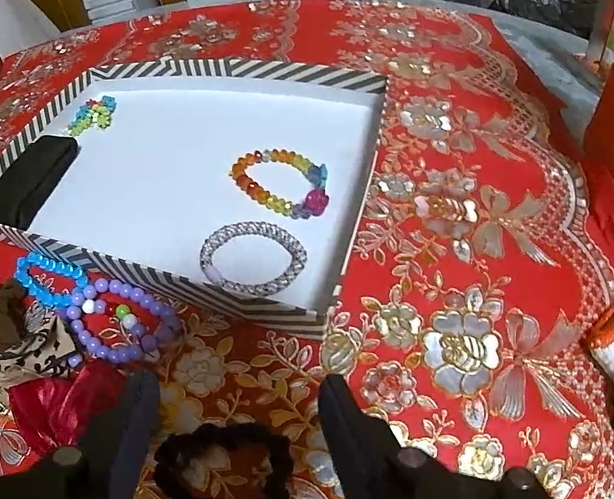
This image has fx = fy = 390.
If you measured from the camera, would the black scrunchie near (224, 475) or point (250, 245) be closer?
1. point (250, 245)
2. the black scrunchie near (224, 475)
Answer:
2.
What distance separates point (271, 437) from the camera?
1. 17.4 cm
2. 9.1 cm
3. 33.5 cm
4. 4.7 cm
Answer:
1.
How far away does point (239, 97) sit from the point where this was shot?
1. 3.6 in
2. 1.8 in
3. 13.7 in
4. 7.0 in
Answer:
3.
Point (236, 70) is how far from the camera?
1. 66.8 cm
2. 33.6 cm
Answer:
2.
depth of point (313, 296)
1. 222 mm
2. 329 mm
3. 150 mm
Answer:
1.
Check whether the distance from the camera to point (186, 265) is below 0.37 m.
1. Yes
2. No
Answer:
1.
